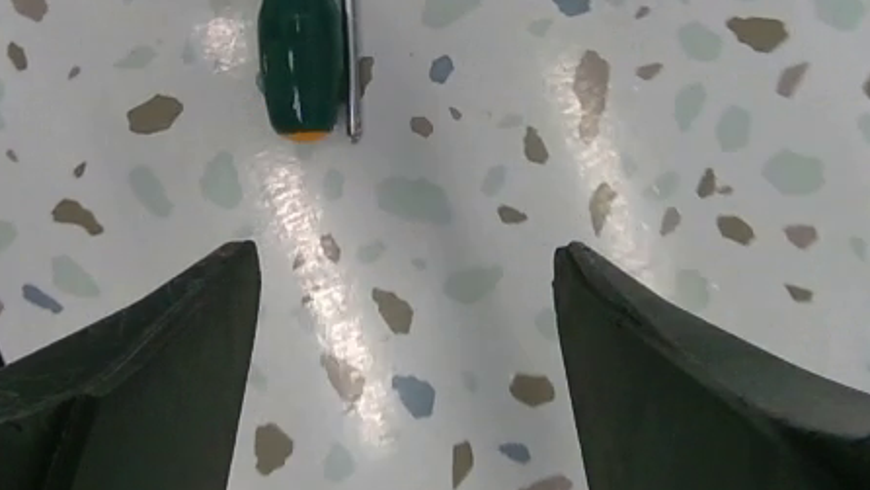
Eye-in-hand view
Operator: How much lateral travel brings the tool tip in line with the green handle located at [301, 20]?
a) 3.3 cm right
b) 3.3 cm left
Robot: b
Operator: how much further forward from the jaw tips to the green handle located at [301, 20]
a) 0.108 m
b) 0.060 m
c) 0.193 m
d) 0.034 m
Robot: a
